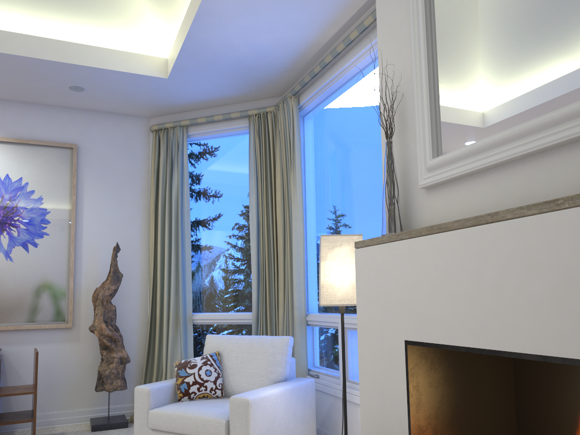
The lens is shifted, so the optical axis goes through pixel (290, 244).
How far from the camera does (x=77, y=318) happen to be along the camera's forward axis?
155 inches

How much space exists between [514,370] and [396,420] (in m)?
0.48

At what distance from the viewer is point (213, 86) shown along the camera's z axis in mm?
3731

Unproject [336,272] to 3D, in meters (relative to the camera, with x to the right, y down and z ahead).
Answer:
(0.21, 0.13, 2.23)

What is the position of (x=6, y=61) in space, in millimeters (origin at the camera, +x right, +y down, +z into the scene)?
(-1853, -1196, 3278)

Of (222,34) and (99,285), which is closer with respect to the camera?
(222,34)

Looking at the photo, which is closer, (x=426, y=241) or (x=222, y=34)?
(x=426, y=241)

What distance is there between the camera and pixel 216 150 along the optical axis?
4.17 m

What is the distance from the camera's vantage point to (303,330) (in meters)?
3.42

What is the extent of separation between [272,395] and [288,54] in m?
2.12

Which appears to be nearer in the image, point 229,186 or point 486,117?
point 486,117

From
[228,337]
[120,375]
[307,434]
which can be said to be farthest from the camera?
[120,375]

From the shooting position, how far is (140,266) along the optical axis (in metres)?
4.17

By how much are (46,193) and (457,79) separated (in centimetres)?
340

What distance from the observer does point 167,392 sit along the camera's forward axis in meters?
2.85

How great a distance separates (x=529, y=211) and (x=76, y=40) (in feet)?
10.9

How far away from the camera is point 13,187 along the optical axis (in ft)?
12.6

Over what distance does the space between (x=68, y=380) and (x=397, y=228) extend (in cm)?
317

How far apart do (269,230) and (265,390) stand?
1524mm

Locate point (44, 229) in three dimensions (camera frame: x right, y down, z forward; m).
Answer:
(-1.91, -0.12, 3.90)

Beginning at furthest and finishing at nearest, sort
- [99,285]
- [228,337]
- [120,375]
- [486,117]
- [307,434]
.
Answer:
[99,285]
[120,375]
[228,337]
[307,434]
[486,117]

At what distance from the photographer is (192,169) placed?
423 centimetres

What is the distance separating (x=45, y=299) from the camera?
385cm
